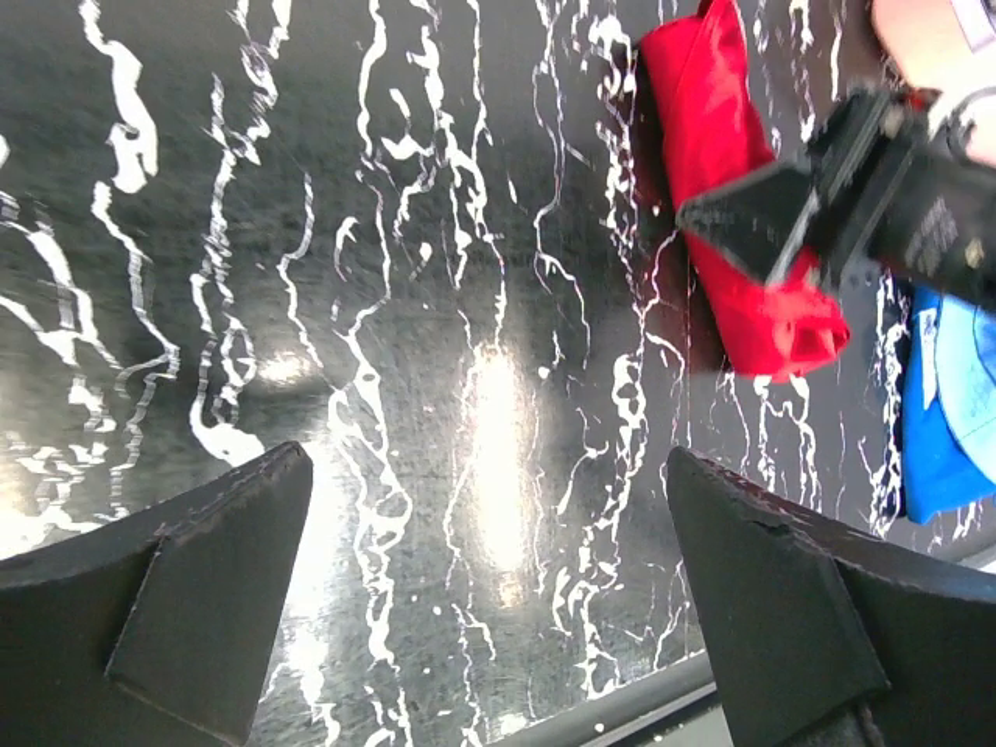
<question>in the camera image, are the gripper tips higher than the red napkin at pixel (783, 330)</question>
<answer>No.</answer>
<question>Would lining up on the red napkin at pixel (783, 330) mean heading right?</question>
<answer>yes</answer>
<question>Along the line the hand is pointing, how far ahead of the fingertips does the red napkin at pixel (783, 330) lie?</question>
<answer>Still 0.174 m.</answer>
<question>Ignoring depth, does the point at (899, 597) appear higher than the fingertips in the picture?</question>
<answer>No.</answer>
